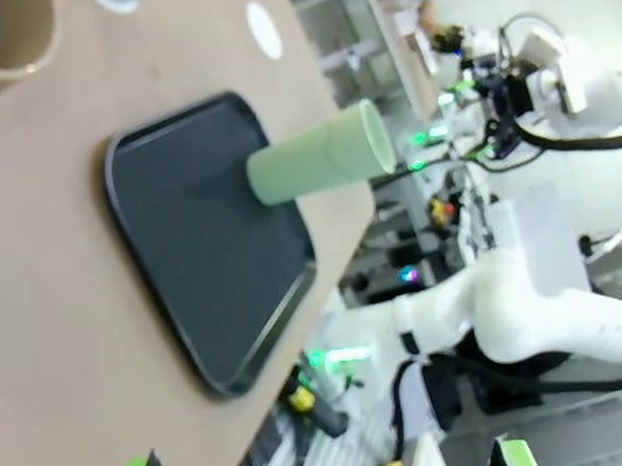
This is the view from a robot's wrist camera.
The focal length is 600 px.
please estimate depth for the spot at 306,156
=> 673mm
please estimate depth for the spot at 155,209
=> 524mm
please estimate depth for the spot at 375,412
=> 1255mm
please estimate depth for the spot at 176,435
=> 455mm
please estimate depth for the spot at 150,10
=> 620mm
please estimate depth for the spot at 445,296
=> 1038mm
